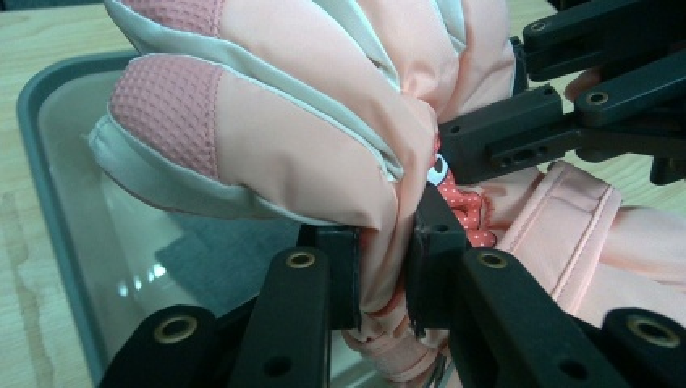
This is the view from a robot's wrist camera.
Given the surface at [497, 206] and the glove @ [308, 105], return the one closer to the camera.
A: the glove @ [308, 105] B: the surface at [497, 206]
A

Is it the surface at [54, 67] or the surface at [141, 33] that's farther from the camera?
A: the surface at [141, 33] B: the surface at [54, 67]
B

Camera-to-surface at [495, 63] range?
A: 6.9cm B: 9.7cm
B

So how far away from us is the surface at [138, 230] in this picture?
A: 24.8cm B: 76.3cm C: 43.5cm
A

